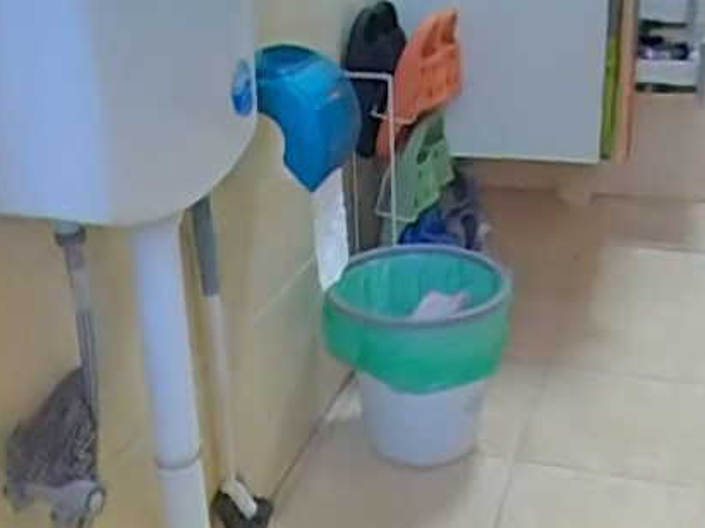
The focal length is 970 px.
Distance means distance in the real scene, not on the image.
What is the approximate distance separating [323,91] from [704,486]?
2.571 ft

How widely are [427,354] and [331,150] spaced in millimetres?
374

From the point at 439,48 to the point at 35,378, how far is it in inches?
34.03

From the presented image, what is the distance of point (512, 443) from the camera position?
1462 mm

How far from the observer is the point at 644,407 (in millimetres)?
1527

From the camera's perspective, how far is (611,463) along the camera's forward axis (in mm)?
1408

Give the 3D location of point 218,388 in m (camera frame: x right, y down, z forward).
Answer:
(-0.160, 0.149, 1.160)

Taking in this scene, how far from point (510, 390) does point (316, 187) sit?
0.577 m

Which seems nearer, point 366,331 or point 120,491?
point 120,491

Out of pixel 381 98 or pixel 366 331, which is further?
pixel 381 98

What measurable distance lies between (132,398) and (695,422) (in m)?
0.903

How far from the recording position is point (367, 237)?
5.445ft

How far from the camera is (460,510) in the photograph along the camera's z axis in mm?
1400

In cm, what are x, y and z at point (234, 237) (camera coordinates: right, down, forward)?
(-15.3, -3.4, 125.7)

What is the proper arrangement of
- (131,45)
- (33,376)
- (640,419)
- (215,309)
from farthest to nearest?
(640,419), (215,309), (131,45), (33,376)

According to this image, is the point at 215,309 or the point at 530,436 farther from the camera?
the point at 530,436

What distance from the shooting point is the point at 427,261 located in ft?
4.810

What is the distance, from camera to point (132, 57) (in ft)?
3.166

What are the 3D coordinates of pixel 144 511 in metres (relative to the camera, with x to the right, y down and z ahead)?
(-0.212, 0.253, 0.992)

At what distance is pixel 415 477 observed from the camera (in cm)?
143.0

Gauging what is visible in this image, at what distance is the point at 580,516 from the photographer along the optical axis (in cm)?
135.2

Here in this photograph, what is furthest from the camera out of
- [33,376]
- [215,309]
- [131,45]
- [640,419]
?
[640,419]

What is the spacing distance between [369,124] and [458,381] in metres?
0.413
